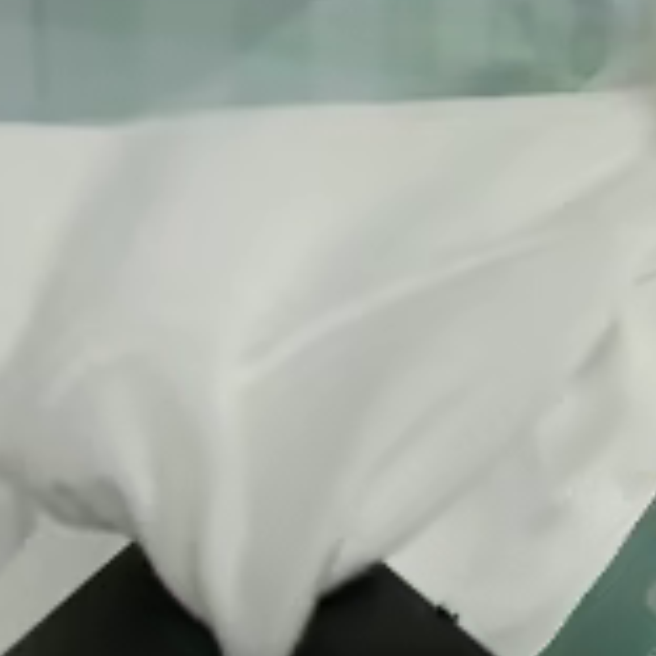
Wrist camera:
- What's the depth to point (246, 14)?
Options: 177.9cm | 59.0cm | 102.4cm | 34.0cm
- 34.0cm
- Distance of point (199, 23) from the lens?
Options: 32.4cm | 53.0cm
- 32.4cm
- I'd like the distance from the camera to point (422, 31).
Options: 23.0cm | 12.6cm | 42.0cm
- 42.0cm
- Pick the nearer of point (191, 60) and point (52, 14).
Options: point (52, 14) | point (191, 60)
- point (52, 14)
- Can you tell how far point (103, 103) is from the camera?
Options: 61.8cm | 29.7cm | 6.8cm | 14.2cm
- 29.7cm
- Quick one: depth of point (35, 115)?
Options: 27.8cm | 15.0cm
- 27.8cm
